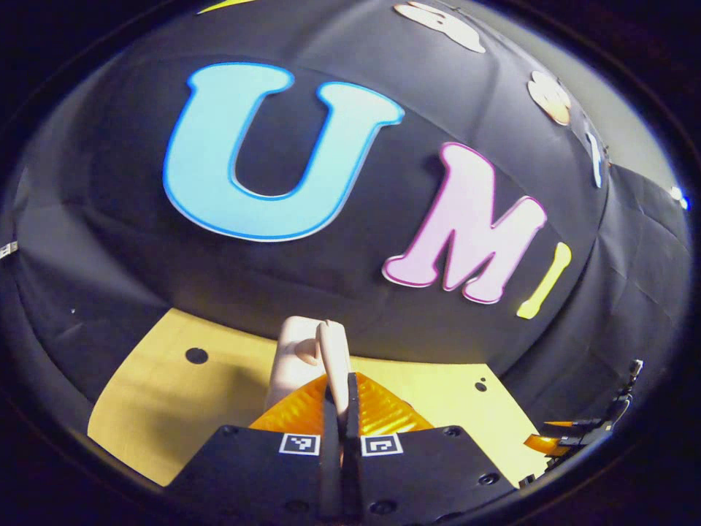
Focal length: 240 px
Depth of the spot at (193, 185) from the viewer? Use centimetres. Round it. Answer in a sentence. -> I'd say 28 cm.
Tell me the distance from the viewpoint to the spot at (266, 371). Use centimetres. Round it. Tell me briefly. -> About 47 cm.
which of the spot at (387, 196) and the spot at (456, 369) does the camera see from farther away
Answer in a sentence. -> The spot at (456, 369) lies farther out.
How far is the spot at (353, 215) from where the picture was taken? Use centimetres. Round it. Answer in a sentence. -> The depth is 36 cm.
